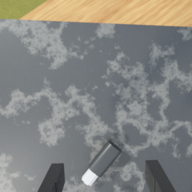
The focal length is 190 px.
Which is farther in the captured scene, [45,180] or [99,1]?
[99,1]

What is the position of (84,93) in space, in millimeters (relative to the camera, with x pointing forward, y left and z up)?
(206, 13, 3)

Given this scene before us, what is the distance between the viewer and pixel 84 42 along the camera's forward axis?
0.202 metres

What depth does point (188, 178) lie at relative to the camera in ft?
0.692

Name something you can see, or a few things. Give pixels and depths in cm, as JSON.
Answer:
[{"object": "plug", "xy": [101, 162], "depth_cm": 19.6}]

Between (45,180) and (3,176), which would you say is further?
(3,176)

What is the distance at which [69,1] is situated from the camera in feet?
0.657

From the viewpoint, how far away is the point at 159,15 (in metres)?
0.200

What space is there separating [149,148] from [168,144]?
2.2 centimetres

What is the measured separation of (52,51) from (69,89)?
0.045 metres

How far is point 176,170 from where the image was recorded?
21.1 cm

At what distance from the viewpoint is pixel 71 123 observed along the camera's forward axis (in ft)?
0.683

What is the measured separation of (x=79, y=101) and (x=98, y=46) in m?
0.064

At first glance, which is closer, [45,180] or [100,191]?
[45,180]

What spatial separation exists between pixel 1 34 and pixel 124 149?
0.184m

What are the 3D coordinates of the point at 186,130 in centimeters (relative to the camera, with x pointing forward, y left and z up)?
(20.8, -10.4, -4.0)

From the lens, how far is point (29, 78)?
205mm

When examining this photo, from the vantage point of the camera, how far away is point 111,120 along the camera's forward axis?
0.208 m
